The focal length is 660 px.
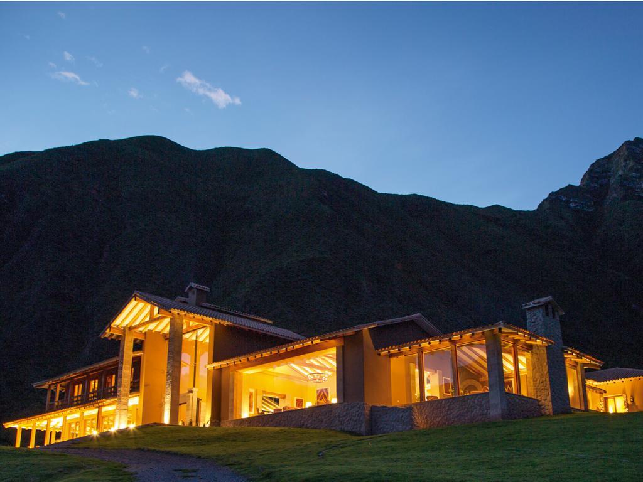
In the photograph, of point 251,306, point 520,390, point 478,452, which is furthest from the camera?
point 251,306

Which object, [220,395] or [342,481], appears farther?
[220,395]

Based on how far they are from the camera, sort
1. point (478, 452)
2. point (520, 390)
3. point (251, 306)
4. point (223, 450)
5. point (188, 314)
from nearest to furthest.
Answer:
point (478, 452), point (223, 450), point (520, 390), point (188, 314), point (251, 306)

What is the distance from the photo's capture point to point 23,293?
7262cm

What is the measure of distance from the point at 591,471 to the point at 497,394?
34.7 ft

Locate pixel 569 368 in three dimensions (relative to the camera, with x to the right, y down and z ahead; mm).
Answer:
(10622, 5479, 28344)

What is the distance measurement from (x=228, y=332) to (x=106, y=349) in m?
38.4

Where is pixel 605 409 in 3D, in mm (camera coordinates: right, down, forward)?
(15373, 9142, 35844)

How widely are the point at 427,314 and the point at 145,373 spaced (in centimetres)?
4721

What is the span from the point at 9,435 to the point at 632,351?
209ft

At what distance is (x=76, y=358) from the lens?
64875 mm

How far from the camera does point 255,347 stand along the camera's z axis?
32.0 m

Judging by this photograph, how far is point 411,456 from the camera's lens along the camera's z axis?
1529 cm

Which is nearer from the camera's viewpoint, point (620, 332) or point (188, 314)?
point (188, 314)

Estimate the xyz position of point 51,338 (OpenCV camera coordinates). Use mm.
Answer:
(-27412, 9924, 67188)

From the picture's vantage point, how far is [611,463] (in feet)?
39.9

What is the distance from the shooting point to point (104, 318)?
70.4m

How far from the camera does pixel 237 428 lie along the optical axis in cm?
2438

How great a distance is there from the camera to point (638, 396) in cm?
3488

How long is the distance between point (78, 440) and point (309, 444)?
9.56 metres

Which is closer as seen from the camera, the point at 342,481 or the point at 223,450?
the point at 342,481

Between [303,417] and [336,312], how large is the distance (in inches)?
1762

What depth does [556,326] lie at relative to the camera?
2561 centimetres
